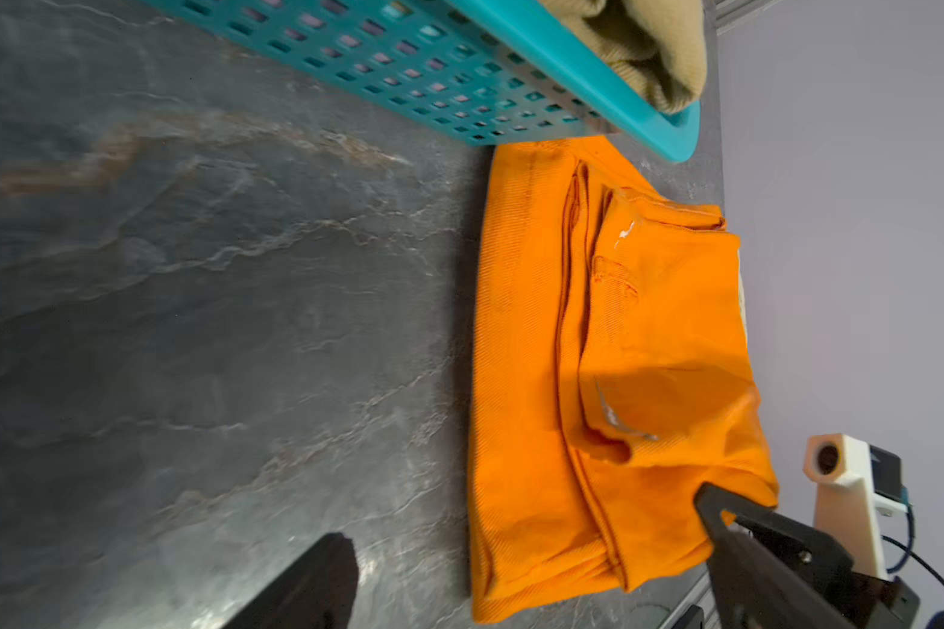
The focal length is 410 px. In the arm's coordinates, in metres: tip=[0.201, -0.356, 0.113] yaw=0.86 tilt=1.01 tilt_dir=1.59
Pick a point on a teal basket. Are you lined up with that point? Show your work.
Teal basket: pixel (444, 44)
Going straight down, the gripper lands at: (336, 486)
Offset right in the picture: about -0.009 m (measured in the arm's xy plane; from this camera angle, the point appears right of the landing spot)
Offset up in the picture: about 0.133 m
Picture right, in the arm's axes = (cos(yaw), sin(yaw)) = (cos(0.86), sin(0.86)) = (0.652, 0.758)
Picture up, in the arm's axes = (-sin(yaw), cos(yaw)) = (-0.758, 0.652)
Move = offset right * picture right + offset up * picture up = -0.009 * (0.652, 0.758) + 0.133 * (-0.758, 0.652) = (-0.107, 0.080) m
Target = tip + move = (0.201, -0.356) + (-0.107, 0.080) = (0.094, -0.276) m
Distance to move = sqrt((-0.107)^2 + 0.080^2) = 0.134 m
Lined up (within 0.02 m)? 0.134 >= 0.02, so no
